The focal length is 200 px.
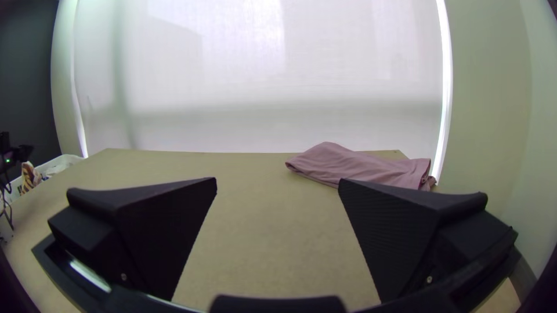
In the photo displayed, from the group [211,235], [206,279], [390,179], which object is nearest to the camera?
[206,279]

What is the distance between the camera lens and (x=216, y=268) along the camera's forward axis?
0.645 ft

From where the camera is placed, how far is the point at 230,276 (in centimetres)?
18.5

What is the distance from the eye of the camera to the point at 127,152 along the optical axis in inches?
25.42

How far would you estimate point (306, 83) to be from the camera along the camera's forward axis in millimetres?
582

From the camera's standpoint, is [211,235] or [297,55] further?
[297,55]

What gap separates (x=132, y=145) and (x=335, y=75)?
2.881 ft

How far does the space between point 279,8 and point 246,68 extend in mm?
222

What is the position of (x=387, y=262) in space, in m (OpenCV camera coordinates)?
(0.043, 0.052, 0.058)

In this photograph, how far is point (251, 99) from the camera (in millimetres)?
614

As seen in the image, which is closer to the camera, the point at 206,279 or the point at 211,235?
the point at 206,279

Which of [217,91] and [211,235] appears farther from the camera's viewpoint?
[217,91]

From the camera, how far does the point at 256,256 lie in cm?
21.9

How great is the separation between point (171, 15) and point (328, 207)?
0.784m

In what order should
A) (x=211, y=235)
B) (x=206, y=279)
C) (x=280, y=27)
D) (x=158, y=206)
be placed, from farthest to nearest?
(x=280, y=27), (x=211, y=235), (x=206, y=279), (x=158, y=206)

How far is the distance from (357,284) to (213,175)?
0.385 m

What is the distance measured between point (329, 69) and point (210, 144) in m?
0.464

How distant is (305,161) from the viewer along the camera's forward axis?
0.444m

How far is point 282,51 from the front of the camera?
0.567m

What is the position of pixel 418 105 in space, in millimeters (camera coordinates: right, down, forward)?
(470, -94, 550)

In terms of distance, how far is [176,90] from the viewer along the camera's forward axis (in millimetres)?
638

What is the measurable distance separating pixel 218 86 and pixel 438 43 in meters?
0.790

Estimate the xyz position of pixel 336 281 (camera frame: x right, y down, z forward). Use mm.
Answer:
(64, 167, 169)
